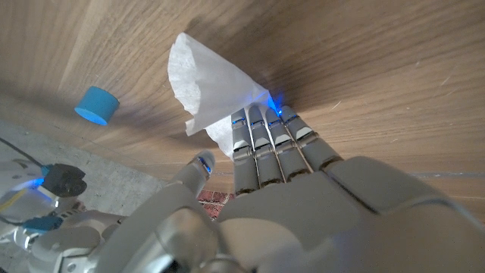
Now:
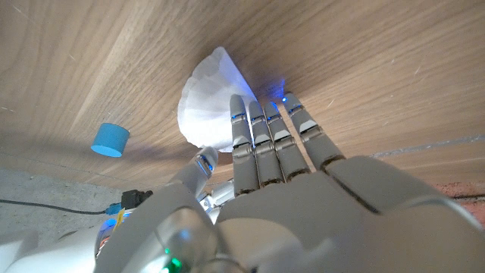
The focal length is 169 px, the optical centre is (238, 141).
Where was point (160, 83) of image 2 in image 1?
[148, 48]
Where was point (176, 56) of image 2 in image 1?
[166, 16]
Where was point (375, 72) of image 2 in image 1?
[393, 75]
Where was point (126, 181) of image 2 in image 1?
[119, 154]
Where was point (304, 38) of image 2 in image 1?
[315, 16]
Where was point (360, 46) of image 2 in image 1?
[381, 38]
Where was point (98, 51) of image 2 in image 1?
out of view
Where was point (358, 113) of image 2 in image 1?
[366, 122]
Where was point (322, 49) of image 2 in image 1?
[335, 35]
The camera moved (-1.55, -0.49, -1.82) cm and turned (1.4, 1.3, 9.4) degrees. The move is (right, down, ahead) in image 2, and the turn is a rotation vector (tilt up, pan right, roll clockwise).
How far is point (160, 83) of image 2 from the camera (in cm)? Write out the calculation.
Match in image 1: (148, 48)
Lens distortion: small, but non-square pixels can throw off triangulation
Estimated depth ≈ 16.3 cm
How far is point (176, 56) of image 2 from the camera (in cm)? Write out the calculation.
Match in image 1: (166, 16)
Lens distortion: small, but non-square pixels can throw off triangulation
Estimated depth ≈ 13.7 cm
